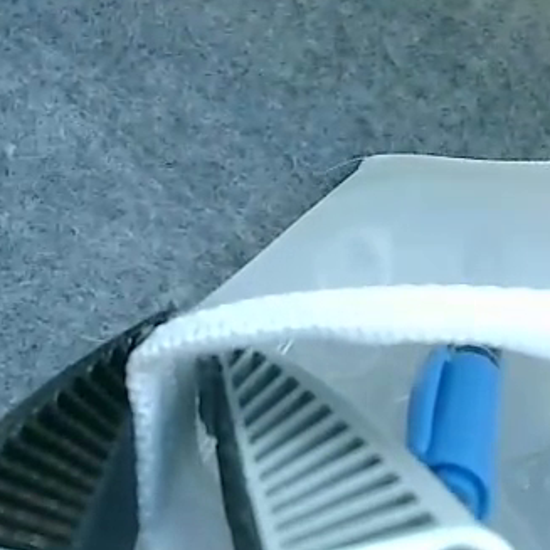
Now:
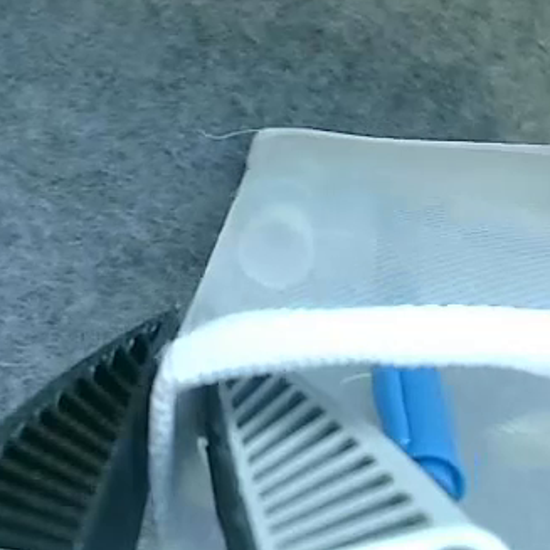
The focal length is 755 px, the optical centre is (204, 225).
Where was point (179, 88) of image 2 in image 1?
[311, 95]
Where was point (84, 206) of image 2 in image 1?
[194, 194]
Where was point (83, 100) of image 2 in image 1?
[213, 87]
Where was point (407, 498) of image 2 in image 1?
on the gripper
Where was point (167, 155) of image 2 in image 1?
[287, 161]
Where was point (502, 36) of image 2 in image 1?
out of view
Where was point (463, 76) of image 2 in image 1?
out of view
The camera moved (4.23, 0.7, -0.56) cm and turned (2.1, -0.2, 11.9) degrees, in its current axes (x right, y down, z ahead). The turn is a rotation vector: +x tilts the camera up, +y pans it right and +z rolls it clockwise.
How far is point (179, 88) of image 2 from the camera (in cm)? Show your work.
In image 1: (311, 95)
Lens distortion: small
Corrected for the turn = (311, 95) rotated by (-2.1, 0.2, -11.9) degrees = (287, 104)
Shift in x = 287 − 179 = 108 px
Pixels from centre = 287 − 204 = 83 px
Depth = (focal length × move right − pixels from centre × move ahead) ÷ shift = (755 × 4.23 − 83 × (-0.56)) ÷ 108 = (3193.65 − (-46.48)) ÷ 108 = 3240.13 ÷ 108 = 30.0 cm
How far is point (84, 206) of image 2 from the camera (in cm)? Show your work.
In image 1: (194, 194)
Lens distortion: small
Corrected for the turn = (194, 194) rotated by (-2.1, 0.2, -11.9) degrees = (193, 224)
Shift in x = 193 − 84 = 109 px
Pixels from centre = 193 − 204 = -11 px
Depth = (focal length × move right − pixels from centre × move ahead) ÷ shift = (755 × 4.23 − (-11) × (-0.56)) ÷ 109 = (3193.65 − 6.16) ÷ 109 = 3187.49 ÷ 109 = 29.2 cm
